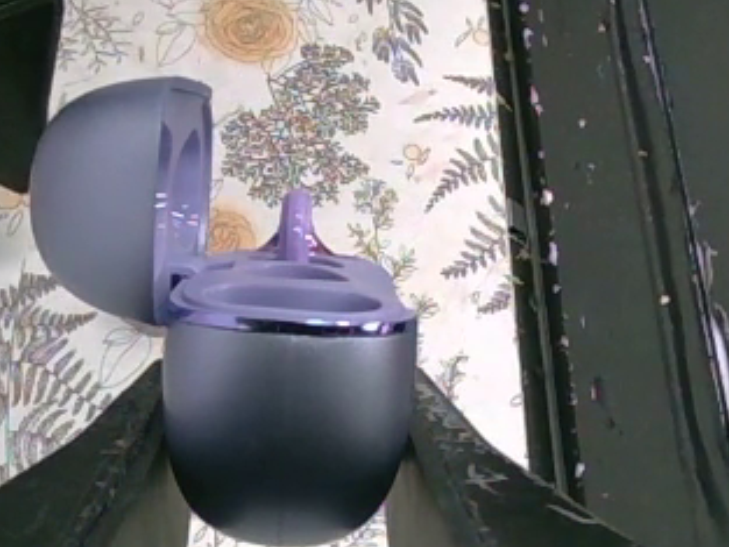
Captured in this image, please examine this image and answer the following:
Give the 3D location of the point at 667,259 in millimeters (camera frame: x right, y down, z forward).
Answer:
(121, -6, 412)

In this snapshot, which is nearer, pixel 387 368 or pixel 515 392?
pixel 387 368

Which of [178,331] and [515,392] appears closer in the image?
[178,331]

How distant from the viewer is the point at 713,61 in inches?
18.27

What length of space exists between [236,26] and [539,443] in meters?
0.213

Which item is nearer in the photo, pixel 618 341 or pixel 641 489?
pixel 641 489

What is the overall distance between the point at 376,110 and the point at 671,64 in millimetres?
141

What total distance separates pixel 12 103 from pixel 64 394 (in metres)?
0.104

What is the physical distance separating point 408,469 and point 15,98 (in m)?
0.230

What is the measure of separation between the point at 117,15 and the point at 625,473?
27.5 centimetres

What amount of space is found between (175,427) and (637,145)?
366 mm

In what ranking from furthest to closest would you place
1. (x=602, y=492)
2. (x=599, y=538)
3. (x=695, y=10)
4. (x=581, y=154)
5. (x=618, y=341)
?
1. (x=695, y=10)
2. (x=581, y=154)
3. (x=618, y=341)
4. (x=602, y=492)
5. (x=599, y=538)

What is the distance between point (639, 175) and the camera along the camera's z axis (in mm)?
429

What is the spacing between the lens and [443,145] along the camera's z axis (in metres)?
0.419

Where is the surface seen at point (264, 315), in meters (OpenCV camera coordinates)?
(-0.010, 0.004, 0.098)

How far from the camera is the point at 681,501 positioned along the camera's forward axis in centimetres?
36.8

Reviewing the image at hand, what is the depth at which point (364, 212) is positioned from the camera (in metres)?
0.398

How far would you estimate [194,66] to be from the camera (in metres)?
0.414

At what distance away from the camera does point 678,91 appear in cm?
45.2

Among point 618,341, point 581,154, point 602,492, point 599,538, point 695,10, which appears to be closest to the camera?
point 599,538

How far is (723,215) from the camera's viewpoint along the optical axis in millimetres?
426

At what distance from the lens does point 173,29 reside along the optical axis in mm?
421

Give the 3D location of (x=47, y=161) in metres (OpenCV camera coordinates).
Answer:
(-0.033, -0.012, 0.101)
